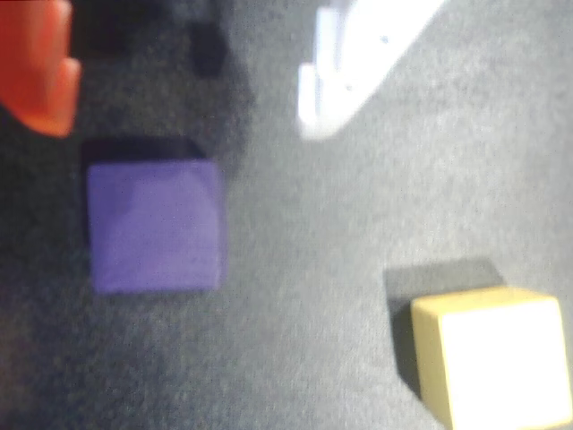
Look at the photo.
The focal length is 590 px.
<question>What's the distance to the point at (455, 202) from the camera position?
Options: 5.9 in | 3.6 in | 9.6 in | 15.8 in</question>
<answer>3.6 in</answer>
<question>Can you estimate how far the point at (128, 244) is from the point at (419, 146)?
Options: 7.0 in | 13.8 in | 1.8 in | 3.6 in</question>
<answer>1.8 in</answer>
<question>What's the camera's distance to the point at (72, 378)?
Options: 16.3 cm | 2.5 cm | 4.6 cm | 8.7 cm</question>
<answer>8.7 cm</answer>
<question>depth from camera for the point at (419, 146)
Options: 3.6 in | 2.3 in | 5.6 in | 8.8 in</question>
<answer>3.6 in</answer>
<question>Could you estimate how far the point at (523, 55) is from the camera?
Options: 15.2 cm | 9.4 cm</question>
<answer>9.4 cm</answer>
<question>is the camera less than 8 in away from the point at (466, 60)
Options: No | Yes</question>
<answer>Yes</answer>
